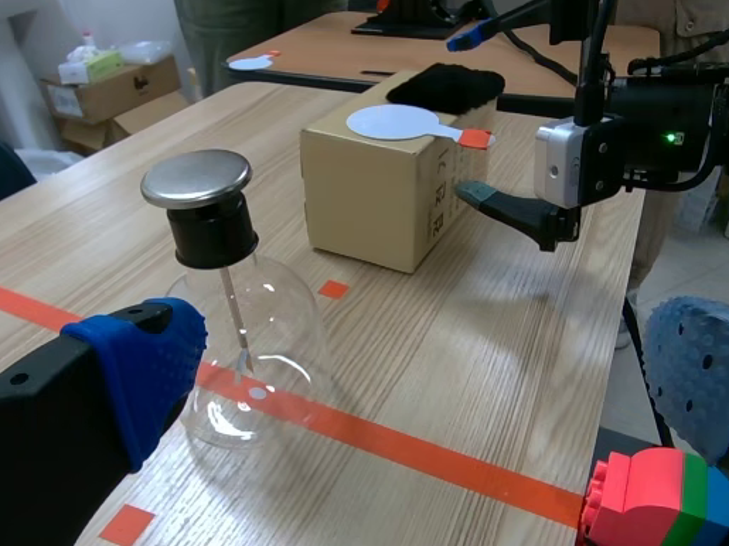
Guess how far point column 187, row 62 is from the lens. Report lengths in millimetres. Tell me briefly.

Point column 187, row 62 appears at a camera distance of 2434 millimetres.

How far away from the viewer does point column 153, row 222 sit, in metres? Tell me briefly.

The distance from the camera to point column 153, row 222 is 0.523 metres.

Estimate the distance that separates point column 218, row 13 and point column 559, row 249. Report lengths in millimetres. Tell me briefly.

The 3D distance between point column 218, row 13 and point column 559, row 249 comes to 1049 millimetres.

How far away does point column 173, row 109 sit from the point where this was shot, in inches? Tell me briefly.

Point column 173, row 109 is at a depth of 85.1 inches.

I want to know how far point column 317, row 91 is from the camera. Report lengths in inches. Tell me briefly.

Seen from the camera, point column 317, row 91 lies at a depth of 32.0 inches.

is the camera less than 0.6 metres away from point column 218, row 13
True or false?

false

